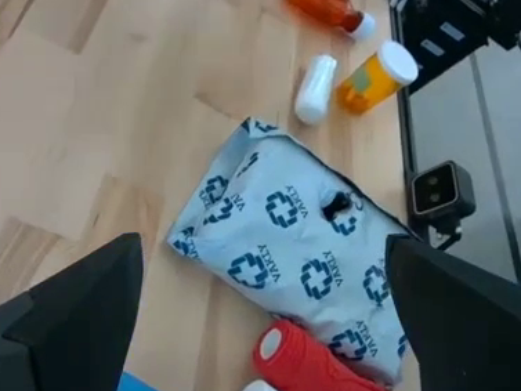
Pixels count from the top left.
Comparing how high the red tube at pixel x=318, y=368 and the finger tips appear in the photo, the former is lower.
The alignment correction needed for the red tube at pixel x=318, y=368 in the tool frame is 45 millimeters right and 146 millimeters down.
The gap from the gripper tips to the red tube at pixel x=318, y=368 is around 193 millimeters.
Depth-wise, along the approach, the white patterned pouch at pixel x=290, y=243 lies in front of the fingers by 171 millimeters.
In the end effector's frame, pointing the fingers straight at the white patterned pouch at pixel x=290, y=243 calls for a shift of 32 millimeters right and 90 millimeters down.
